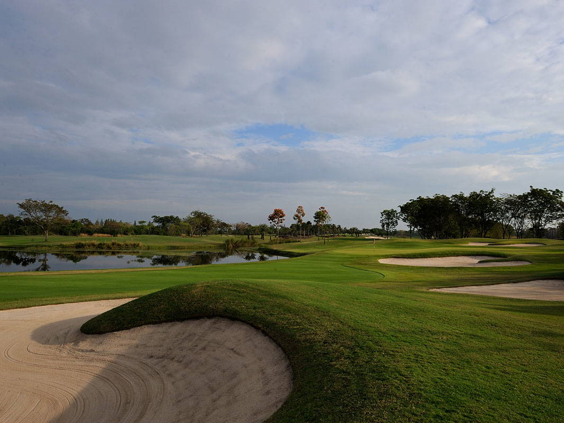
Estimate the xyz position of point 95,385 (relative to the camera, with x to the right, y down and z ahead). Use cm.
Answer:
(-433, 405, 740)

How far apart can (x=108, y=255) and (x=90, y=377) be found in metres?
48.2

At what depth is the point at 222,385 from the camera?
251 inches

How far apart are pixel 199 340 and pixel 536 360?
699cm

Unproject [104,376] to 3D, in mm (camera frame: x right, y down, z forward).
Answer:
(-4307, 4001, 7729)

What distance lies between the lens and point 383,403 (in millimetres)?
3978

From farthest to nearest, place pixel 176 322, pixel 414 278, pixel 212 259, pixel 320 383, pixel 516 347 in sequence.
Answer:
pixel 212 259 > pixel 414 278 > pixel 176 322 > pixel 516 347 > pixel 320 383

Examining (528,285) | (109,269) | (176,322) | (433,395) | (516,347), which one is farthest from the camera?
(109,269)

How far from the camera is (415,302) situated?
9.73 metres

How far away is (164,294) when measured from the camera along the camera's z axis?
10103mm

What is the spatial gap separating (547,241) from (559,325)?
51864 mm

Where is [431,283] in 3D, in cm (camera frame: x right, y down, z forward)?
(842, 406, 1787)

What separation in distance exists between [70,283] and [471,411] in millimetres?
20061

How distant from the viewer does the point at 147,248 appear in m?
60.3

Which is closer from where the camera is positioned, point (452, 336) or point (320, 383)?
point (320, 383)

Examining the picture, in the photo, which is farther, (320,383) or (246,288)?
(246,288)

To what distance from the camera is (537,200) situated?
70261 mm

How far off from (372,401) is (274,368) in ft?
8.43

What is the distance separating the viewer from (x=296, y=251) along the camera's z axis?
54916 millimetres

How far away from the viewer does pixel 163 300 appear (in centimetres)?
979

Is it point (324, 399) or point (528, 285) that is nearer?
point (324, 399)

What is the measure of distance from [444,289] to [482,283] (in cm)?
296

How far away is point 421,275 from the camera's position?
22472 millimetres
